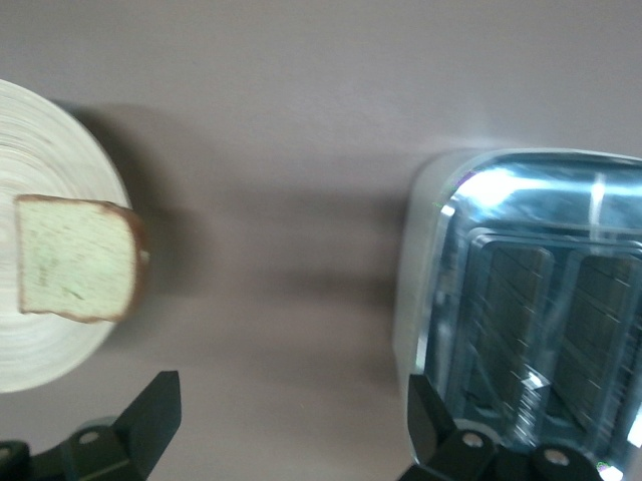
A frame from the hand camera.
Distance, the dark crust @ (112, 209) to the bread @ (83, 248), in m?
0.050 m
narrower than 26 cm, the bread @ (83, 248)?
Yes
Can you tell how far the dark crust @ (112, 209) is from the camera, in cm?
37.6 cm
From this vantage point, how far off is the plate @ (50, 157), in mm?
423 mm
